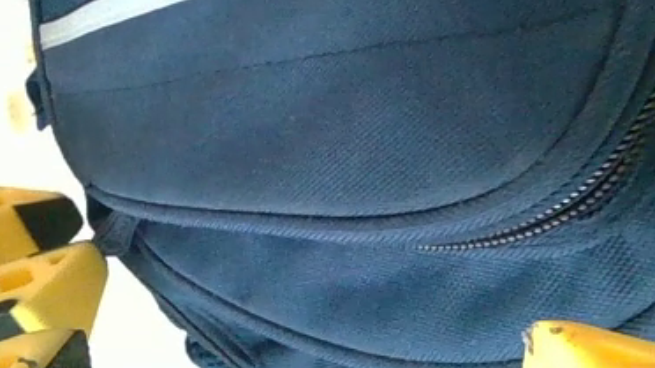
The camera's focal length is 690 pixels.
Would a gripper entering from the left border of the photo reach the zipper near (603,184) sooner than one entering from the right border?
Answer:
no
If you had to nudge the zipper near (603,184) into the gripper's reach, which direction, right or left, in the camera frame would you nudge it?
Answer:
left
